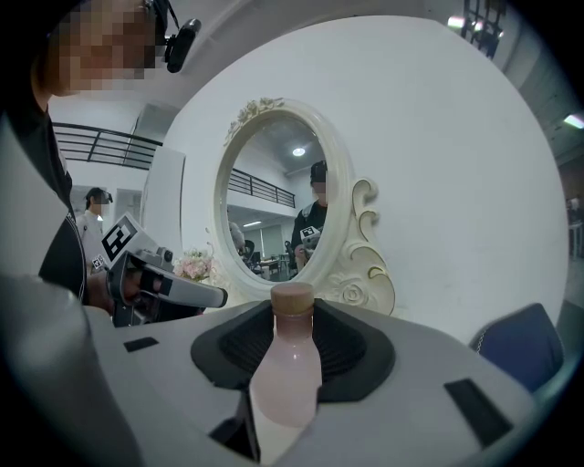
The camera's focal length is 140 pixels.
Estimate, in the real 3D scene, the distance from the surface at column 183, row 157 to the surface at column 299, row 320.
1407 mm

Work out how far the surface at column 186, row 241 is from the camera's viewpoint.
791 mm

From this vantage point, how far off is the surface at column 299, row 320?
93 mm

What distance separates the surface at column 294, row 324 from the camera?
93 mm

